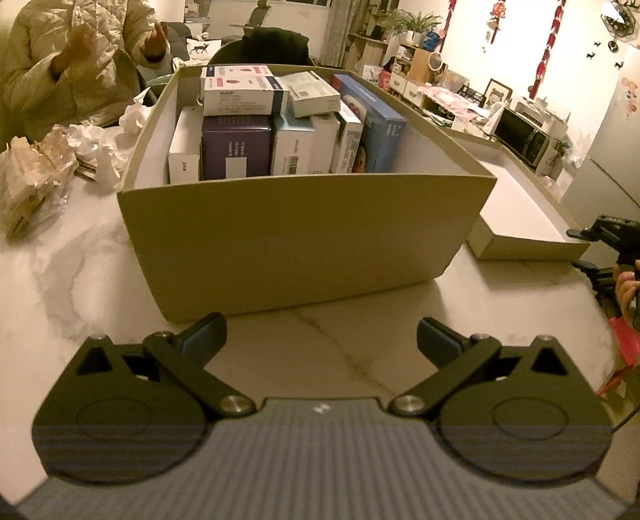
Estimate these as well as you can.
What's the distance to point [173, 323] from the camera position, in mm?
191
How much is the distance from the marble table near [360, 352] to point [501, 39], in mm?
2910
Does the marble table near [360, 352] fall at a range of less than 90 millimeters from the camera?
No
What depth does the camera see the open tan cardboard box near [279, 239] at, in mm?
164
Checking: how far is the open tan cardboard box near [279, 239] from point [173, 323], in mm?
106
Could you tell me how far apart point [128, 284] and point [303, 167] really are, in mm?
203
Would point [507, 167] be more than 200 millimeters from the camera in this shot?
Yes
